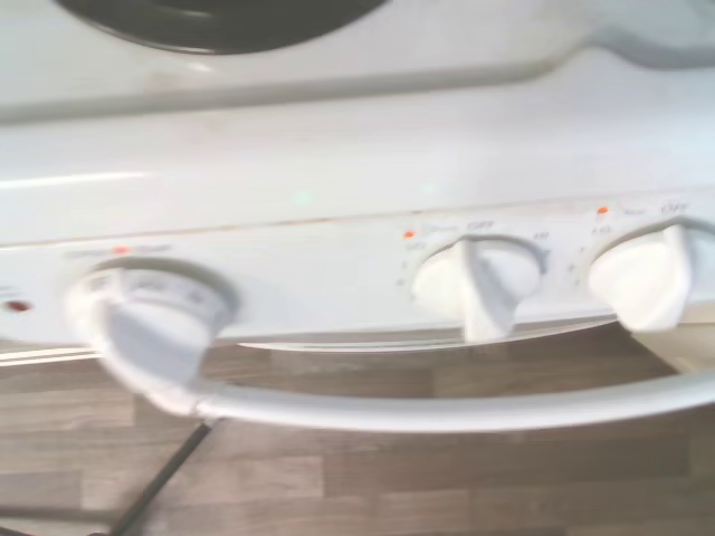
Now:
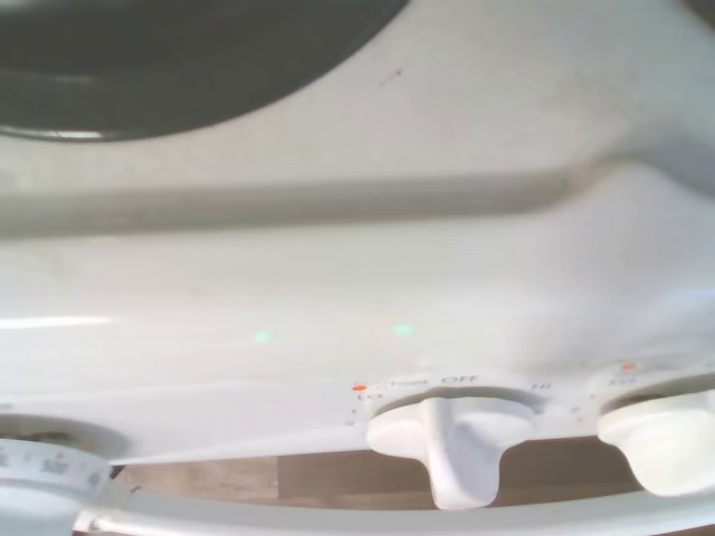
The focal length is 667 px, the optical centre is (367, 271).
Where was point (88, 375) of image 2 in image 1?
[226, 212]
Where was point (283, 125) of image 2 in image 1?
[353, 39]
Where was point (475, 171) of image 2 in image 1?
[485, 64]
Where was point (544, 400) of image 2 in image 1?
[546, 253]
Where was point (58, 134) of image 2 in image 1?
[206, 49]
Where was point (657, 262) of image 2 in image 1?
[611, 113]
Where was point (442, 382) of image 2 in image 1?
[468, 228]
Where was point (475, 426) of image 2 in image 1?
[493, 261]
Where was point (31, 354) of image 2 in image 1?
[193, 191]
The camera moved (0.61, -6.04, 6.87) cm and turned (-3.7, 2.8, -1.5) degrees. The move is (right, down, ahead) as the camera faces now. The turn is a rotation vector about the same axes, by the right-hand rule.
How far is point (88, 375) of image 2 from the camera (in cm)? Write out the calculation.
Same point in image 1: (226, 212)
Lens distortion: small
Without the rotation = (226, 212) rotated by (3.7, -2.8, 1.5) degrees = (192, 163)
Parallax in y = 163 - 375 = -212 px
Pixels from centre = 163 - 271 = -108 px
Depth = (focal length * move down - pixels from centre * move ahead) / parallax = (667 * (-6.04) - (-108) * 6.87) / (-212) = (-4028.68 - (-741.96)) / (-212) = -3286.72 / (-212) = 15.5 cm
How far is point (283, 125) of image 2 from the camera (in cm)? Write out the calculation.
Same point in image 1: (353, 39)
Lens distortion: small
Without the rotation = (353, 39) rotated by (3.7, -2.8, 1.5) degrees = (326, -12)
Parallax in y = -12 - 125 = -137 px
Pixels from centre = -12 - 271 = -283 px
Depth = (focal length * move down - pixels from centre * move ahead) / parallax = (667 * (-6.04) - (-283) * 6.87) / (-137) = (-4028.68 - (-1944.21)) / (-137) = -2084.47 / (-137) = 15.2 cm
